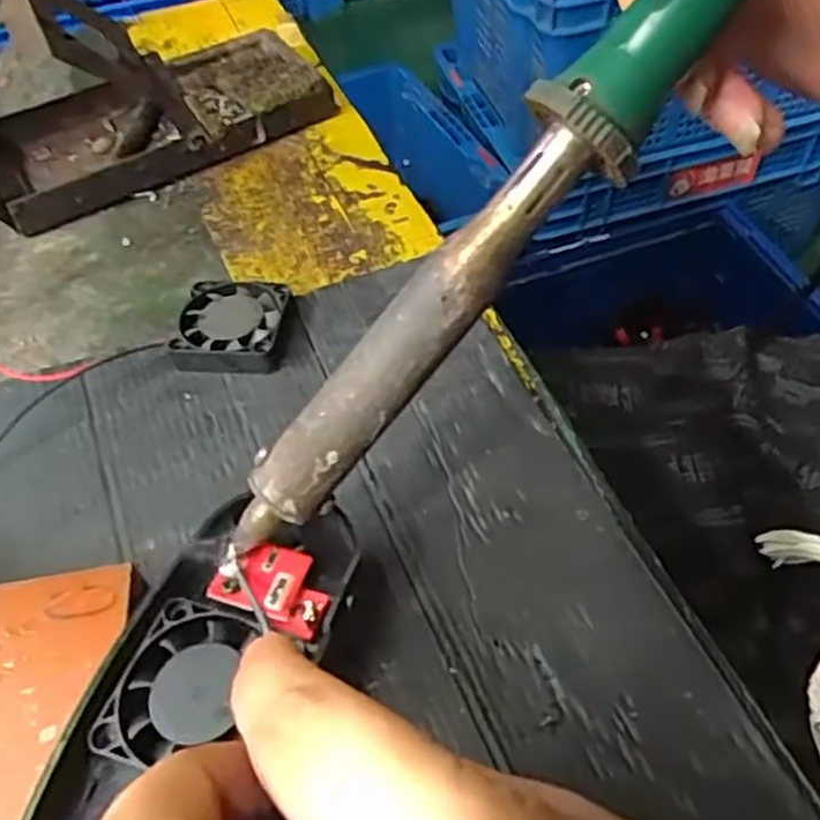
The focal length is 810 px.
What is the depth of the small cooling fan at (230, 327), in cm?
31.5
